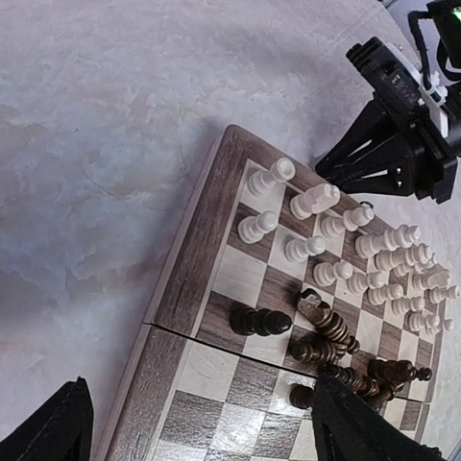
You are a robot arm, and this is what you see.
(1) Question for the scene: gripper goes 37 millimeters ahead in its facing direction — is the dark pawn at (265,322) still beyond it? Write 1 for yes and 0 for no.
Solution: 1
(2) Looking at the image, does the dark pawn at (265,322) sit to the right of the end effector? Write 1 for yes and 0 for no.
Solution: 1
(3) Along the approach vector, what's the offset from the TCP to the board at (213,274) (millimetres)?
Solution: 100
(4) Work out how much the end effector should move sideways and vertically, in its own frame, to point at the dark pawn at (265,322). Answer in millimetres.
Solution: 36 to the right, 36 down
